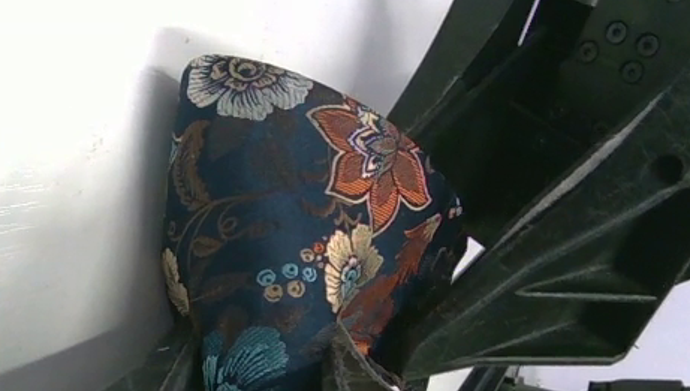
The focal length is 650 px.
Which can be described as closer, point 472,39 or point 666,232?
point 666,232

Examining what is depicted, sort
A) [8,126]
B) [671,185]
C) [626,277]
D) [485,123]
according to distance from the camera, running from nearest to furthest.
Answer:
1. [8,126]
2. [671,185]
3. [626,277]
4. [485,123]

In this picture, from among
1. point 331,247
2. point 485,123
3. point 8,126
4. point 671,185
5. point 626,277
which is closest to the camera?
point 8,126

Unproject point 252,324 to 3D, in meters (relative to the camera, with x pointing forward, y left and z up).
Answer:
(0.116, 0.017, -0.024)

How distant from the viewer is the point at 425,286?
15.8 cm

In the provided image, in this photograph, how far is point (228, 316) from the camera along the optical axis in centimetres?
11.7

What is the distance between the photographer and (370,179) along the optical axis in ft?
0.450

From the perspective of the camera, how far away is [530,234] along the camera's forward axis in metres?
0.166

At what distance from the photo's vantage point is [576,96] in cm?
20.9

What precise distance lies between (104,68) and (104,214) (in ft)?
0.094

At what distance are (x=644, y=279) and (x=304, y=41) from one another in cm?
11.9

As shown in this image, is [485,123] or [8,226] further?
[485,123]

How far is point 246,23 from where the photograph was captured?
169 millimetres

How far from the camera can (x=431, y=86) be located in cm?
20.5

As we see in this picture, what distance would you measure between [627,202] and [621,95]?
0.158ft

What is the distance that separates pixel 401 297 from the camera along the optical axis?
151 mm

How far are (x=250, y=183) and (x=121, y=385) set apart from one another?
46mm

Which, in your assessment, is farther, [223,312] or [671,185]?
[671,185]

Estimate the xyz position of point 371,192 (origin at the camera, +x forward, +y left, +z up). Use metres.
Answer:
(0.136, -0.005, 0.000)

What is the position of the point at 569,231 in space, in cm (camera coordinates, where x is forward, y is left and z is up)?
(16.5, -5.5, -0.9)

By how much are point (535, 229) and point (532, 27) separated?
0.082 metres

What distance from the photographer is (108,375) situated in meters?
0.131

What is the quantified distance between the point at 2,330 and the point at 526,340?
13.4 cm
